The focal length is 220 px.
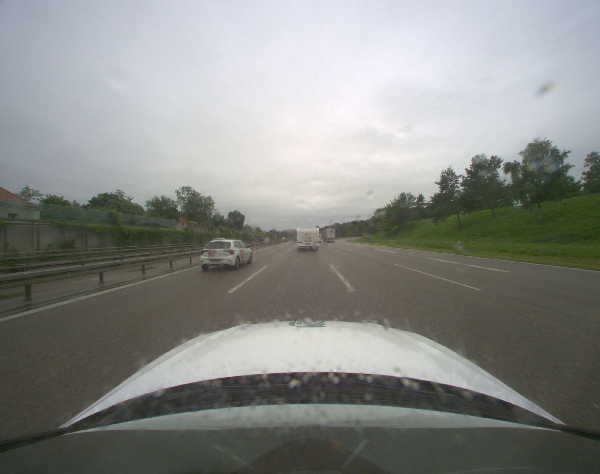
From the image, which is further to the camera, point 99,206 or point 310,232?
point 99,206

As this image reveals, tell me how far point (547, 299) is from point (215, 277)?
9683mm

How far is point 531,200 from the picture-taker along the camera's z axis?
2537cm

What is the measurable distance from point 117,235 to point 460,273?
134 ft

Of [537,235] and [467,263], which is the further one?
[537,235]

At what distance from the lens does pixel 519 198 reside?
27.7m

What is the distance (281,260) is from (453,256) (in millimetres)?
12404

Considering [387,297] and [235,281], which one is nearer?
[387,297]

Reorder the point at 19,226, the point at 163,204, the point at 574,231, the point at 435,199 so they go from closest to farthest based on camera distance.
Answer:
the point at 574,231, the point at 19,226, the point at 435,199, the point at 163,204

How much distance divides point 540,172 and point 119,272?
37549 mm

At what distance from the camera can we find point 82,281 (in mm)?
8227

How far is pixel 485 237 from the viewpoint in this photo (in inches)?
1125

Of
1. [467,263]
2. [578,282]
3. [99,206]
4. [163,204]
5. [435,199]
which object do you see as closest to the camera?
[578,282]

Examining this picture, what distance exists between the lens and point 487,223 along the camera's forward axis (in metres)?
33.9

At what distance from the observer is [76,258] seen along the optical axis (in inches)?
387

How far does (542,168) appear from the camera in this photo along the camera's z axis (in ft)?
80.1

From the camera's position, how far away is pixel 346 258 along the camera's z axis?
15.4 metres

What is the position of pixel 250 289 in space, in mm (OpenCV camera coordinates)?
(-1560, 1547, 6524)

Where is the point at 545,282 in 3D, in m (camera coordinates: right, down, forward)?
(7.65, 1.47, 7.13)

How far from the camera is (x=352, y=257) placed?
1659 cm

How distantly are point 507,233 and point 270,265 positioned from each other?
3041 cm

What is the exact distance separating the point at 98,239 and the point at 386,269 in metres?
37.5

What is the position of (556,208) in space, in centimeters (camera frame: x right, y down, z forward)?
(3031, -318, 2695)
